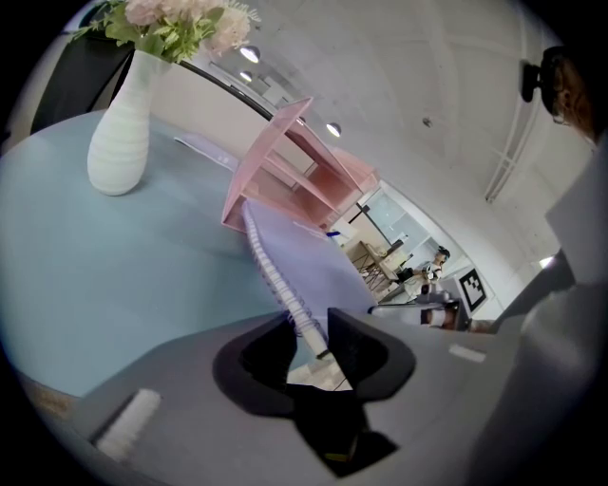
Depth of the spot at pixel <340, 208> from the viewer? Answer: Roughly 425 millimetres from the viewpoint.
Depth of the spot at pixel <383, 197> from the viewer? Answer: Roughly 4975 millimetres from the viewpoint.
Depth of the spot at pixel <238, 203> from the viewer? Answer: Roughly 254 millimetres from the viewpoint.
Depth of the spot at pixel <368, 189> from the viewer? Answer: Roughly 404 millimetres from the viewpoint.
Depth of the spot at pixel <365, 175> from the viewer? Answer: Roughly 376 millimetres from the viewpoint.
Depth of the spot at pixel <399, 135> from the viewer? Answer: Roughly 3097 millimetres from the viewpoint.
